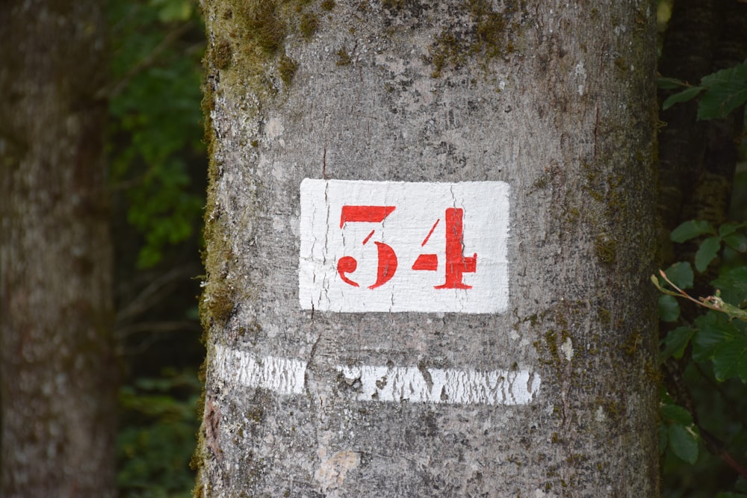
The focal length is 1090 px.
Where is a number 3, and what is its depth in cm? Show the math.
Pixel: (381, 246)
Edges: (364, 206), (373, 288)
Span in the image = sqrt((373 - 364)**2 + (288 - 206)**2) = 82 px
True span ~ 7.2 cm
Depth = focal length * true span / span in the image = 1090 * 7.2 / 82 = 95.7 cm
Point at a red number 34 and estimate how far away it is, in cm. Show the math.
Pixel: (422, 260)
Edges: (340, 228), (476, 257)
Span in the image = sqrt((476 - 340)**2 + (257 - 228)**2) = 139 px
True span ~ 12.1 cm
Depth = focal length * true span / span in the image = 1090 * 12.1 / 139 = 94.9 cm
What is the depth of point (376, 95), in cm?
95.6
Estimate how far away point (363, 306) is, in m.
0.959
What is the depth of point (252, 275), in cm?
100.5
